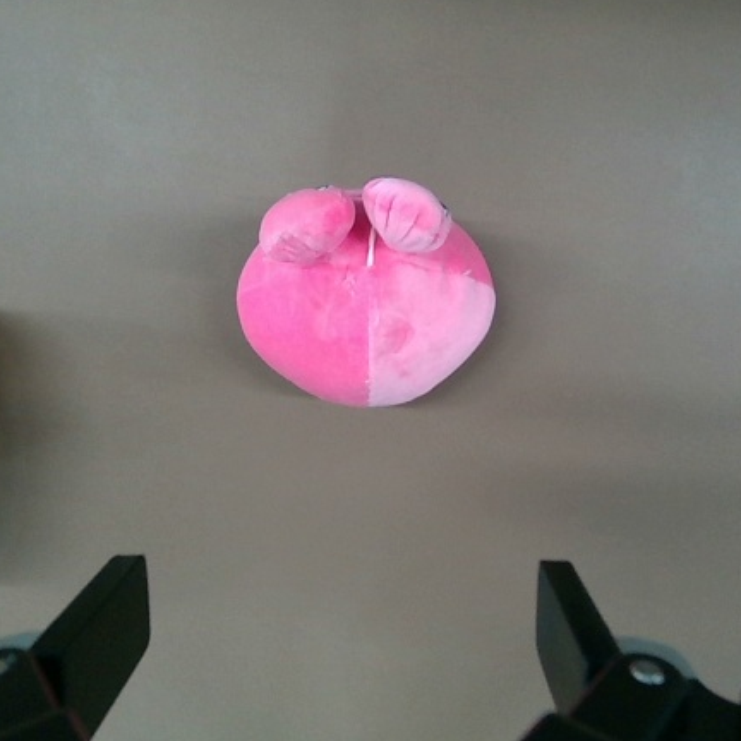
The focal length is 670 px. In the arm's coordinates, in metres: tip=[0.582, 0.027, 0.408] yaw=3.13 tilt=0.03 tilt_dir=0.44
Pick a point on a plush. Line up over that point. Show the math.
Plush: at (364, 290)
Where the gripper would land: (383, 369)
Error right in the picture: about -0.012 m
Error up in the picture: about 0.055 m
Picture right, in the arm's axes = (cos(yaw), sin(yaw)) = (cos(3.13), sin(3.13)) = (-1.000, 0.012)
Picture up, in the arm's axes = (-sin(yaw), cos(yaw)) = (-0.012, -1.000)
Move = error right * picture right + error up * picture up = -0.012 * (-1.000, 0.012) + 0.055 * (-0.012, -1.000) = (0.011, -0.055) m
Target = tip + move = (0.582, 0.027) + (0.011, -0.055) = (0.593, -0.028) m
Length of the move = sqrt(0.011^2 + (-0.055)^2) = 0.056 m
Lined up to begin with (within 0.02 m)? 0.056 >= 0.02, so no
